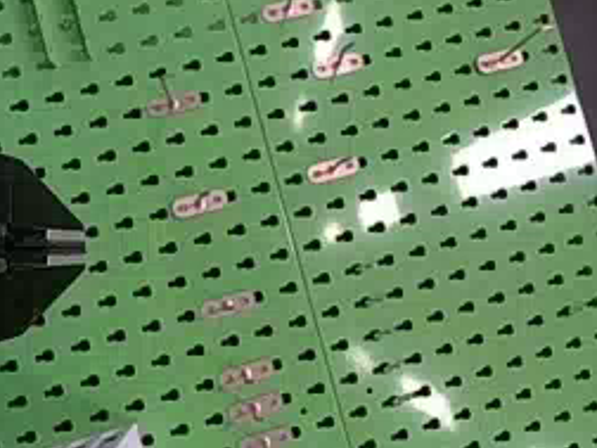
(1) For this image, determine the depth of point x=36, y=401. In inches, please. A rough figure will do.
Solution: 26 inches
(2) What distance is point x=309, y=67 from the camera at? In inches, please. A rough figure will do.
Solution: 30 inches
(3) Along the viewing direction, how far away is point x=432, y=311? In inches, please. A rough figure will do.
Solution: 29 inches
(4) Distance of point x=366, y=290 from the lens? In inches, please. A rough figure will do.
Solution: 29 inches
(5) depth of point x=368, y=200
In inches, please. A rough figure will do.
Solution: 31 inches
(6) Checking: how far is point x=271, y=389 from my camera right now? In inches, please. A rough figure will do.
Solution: 28 inches
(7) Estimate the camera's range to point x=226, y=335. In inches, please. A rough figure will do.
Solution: 28 inches
